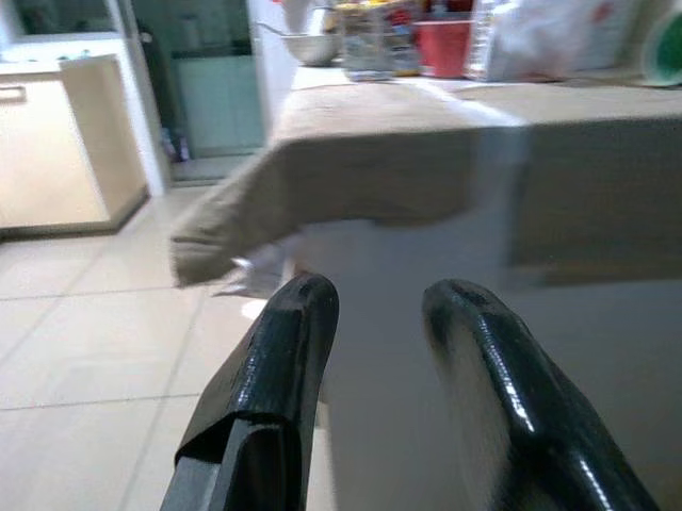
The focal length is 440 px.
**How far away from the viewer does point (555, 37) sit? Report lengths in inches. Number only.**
24.3

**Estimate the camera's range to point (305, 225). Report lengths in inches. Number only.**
16.3

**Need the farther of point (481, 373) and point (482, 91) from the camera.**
point (482, 91)

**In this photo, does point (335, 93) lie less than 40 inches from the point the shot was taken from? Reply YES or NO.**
YES

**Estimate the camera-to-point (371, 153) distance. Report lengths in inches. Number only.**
15.0

